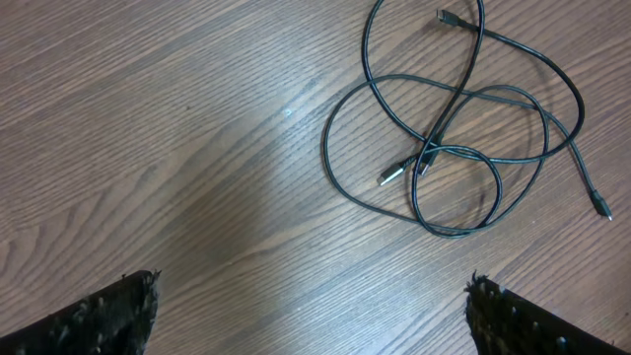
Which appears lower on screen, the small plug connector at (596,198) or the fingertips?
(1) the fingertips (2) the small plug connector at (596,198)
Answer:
1
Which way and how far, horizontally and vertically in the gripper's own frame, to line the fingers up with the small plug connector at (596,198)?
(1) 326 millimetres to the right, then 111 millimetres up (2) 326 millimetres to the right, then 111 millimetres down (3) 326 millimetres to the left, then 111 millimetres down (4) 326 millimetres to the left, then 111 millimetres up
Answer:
2
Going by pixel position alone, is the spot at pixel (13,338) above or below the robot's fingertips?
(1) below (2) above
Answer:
1
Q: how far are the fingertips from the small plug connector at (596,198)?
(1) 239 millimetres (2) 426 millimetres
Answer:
2
